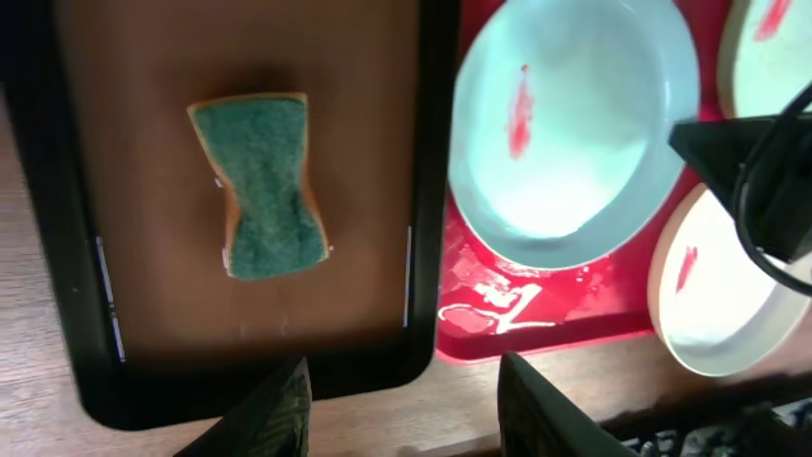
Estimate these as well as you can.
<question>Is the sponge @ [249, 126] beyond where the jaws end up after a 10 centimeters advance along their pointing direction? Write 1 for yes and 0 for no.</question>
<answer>1</answer>
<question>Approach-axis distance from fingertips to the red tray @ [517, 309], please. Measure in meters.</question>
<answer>It's 0.186 meters.</answer>
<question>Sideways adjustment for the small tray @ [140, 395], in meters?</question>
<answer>Close to 0.155 meters left.</answer>
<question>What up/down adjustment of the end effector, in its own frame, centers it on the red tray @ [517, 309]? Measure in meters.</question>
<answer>You'd move 0.121 meters down.</answer>
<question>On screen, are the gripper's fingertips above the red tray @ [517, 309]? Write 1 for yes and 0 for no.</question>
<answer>0.</answer>
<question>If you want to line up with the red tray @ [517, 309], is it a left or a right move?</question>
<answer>Right, I think.</answer>
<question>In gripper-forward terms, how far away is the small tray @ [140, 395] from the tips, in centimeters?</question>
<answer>That'd be 9.9 centimeters.</answer>
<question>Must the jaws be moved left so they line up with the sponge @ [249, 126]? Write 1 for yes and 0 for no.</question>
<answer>1</answer>
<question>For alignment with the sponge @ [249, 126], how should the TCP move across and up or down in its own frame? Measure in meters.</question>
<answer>Move 0.074 meters left and 0.031 meters up.</answer>
